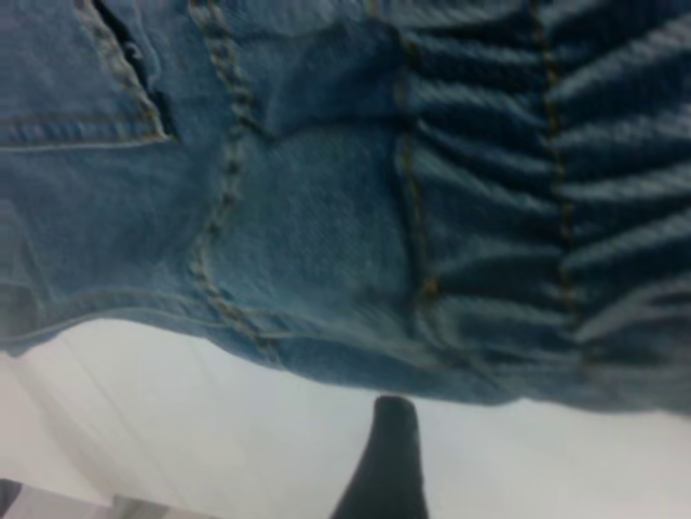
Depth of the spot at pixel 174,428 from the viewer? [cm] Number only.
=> 39.0
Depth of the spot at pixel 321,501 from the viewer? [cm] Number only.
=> 33.4
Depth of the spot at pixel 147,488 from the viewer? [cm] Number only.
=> 48.7
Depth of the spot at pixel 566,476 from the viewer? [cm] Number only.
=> 21.8
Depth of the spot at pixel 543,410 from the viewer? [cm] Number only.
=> 20.6
